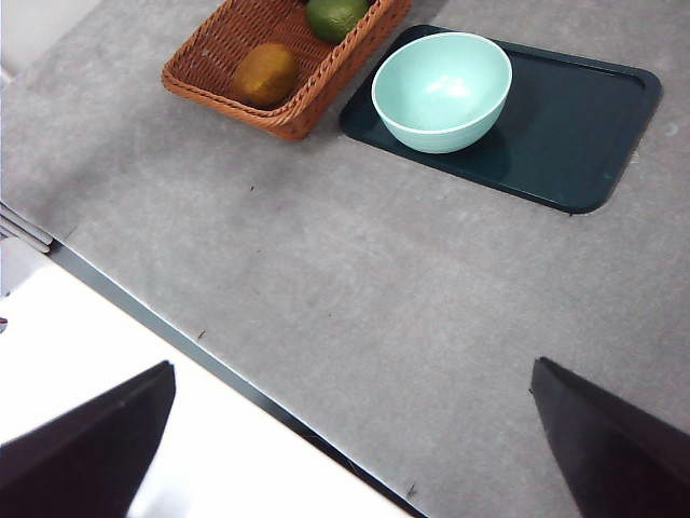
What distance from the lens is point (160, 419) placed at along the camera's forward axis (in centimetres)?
11.5

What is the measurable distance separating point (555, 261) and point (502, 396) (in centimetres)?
11.5

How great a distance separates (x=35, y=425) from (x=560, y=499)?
423 mm

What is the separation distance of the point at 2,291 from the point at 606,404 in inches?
23.07

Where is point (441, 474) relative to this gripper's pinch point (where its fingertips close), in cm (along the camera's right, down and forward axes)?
(5.8, 11.7, 20.6)

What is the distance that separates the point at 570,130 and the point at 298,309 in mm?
287

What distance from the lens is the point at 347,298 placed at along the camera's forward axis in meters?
0.409

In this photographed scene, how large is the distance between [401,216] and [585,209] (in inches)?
5.90

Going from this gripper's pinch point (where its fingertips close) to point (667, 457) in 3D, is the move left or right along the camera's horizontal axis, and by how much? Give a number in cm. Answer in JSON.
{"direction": "right", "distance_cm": 4.9}

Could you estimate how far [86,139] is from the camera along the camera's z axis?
600mm

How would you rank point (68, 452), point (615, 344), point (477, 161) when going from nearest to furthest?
point (68, 452)
point (615, 344)
point (477, 161)

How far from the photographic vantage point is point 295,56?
560mm

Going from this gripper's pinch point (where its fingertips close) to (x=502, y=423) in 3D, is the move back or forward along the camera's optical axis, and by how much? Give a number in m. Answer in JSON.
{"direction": "forward", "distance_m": 0.212}

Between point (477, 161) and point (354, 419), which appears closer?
point (354, 419)

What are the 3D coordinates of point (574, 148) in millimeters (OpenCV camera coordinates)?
(190, -94, 422)

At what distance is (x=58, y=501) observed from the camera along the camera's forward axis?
8.2cm

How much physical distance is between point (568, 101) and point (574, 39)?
87 millimetres

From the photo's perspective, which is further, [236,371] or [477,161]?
[477,161]

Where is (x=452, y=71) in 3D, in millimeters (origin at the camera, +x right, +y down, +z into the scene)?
(95, -179, 469)

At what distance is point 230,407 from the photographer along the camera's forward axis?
0.390m

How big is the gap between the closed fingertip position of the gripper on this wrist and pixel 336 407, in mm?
259

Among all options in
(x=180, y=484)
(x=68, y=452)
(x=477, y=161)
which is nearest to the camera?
(x=68, y=452)

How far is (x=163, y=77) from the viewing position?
20.45 inches

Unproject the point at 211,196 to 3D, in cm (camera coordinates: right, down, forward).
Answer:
(-14.7, -6.3, 50.4)

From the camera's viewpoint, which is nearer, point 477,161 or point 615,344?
point 615,344

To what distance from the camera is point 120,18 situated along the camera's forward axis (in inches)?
28.31

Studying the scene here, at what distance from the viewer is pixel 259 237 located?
462 millimetres
